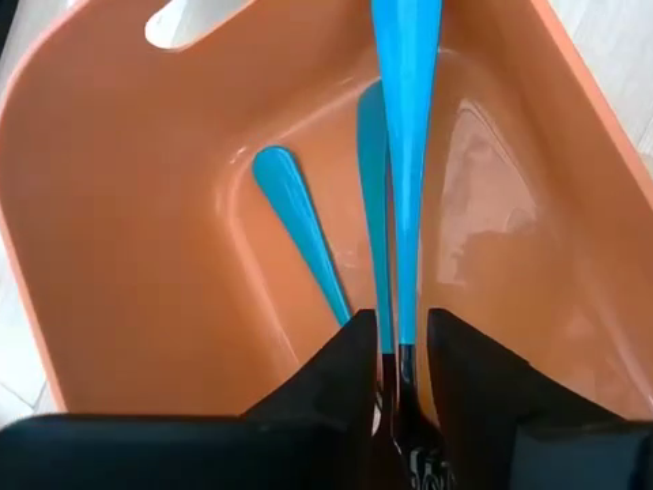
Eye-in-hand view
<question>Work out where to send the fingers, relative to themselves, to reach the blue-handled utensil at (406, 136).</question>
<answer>right 0.3 cm, then up 4.3 cm, then forward 3.0 cm</answer>
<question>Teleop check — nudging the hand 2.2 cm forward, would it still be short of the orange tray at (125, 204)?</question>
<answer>yes</answer>
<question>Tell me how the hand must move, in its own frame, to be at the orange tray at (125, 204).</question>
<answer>left 8.5 cm, then up 2.1 cm, then forward 3.9 cm</answer>
